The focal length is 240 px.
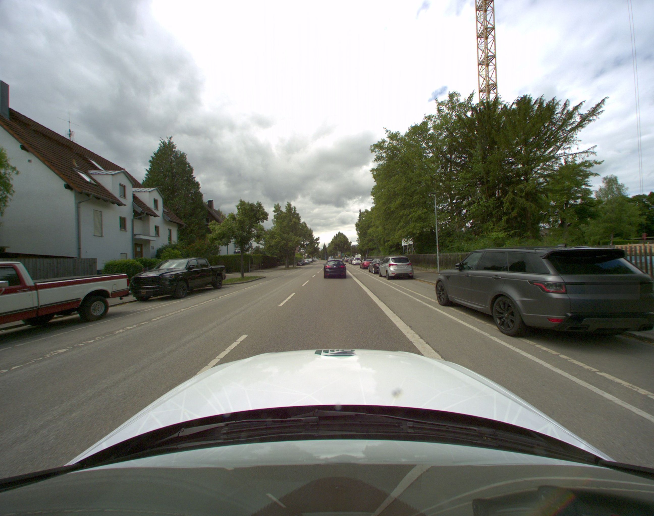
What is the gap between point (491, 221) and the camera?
1605 centimetres

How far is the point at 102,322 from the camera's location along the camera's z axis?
23.0 ft

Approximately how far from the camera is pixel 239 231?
20.4 m

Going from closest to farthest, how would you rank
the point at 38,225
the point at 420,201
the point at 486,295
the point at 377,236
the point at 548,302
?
the point at 548,302, the point at 486,295, the point at 38,225, the point at 420,201, the point at 377,236

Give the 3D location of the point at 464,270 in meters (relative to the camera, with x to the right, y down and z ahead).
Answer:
(3.43, 0.37, 6.34)

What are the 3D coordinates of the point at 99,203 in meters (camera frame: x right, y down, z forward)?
(-15.22, -3.46, 16.06)

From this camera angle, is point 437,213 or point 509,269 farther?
point 437,213

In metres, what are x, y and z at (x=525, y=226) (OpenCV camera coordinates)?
(13.30, -2.01, 16.81)

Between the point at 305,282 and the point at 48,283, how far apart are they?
35.3 feet

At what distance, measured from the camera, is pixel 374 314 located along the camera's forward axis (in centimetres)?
651

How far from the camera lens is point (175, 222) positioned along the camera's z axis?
2458cm

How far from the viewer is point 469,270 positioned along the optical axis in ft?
20.2

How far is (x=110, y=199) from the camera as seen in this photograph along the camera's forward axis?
52.6 feet

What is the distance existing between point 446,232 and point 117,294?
62.6ft

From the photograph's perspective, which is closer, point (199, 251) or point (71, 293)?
point (71, 293)

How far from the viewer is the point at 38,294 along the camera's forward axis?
5.94 meters

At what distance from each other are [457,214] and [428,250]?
4558 millimetres

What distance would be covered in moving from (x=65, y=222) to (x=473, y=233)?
25.6m

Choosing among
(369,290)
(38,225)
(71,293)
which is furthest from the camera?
(38,225)

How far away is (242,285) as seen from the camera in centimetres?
1614

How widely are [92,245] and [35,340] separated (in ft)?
43.4

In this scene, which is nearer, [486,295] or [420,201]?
[486,295]

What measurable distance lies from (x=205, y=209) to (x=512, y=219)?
35.3m
